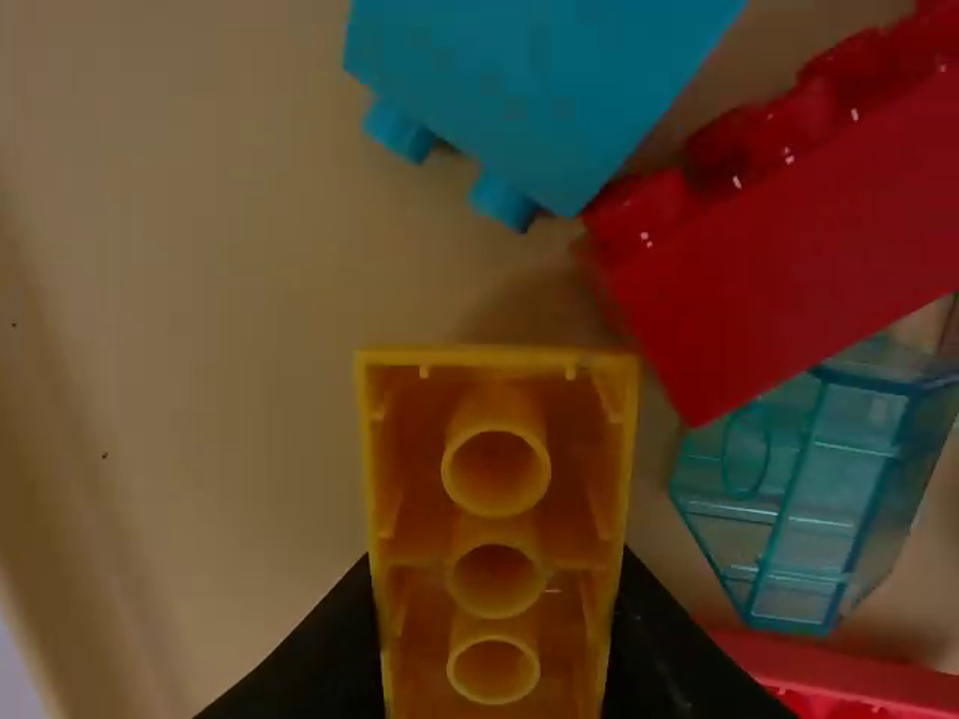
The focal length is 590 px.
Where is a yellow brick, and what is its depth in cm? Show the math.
Position in the image: (495, 525)
Opposite edges: (367, 532), (622, 532)
Size in the image = 622 - 367 = 255 px
True size ≈ 3.2 cm
Distance = focal length · true size / size in the image = 590 · 3.2 / 255 = 7.4 cm
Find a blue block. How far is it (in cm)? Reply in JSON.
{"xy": [525, 74], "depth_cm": 6.2}
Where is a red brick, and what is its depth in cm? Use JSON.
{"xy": [794, 225], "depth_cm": 6.0}
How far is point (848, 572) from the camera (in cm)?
7.5
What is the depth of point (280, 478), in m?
0.101
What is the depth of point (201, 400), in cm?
9.7
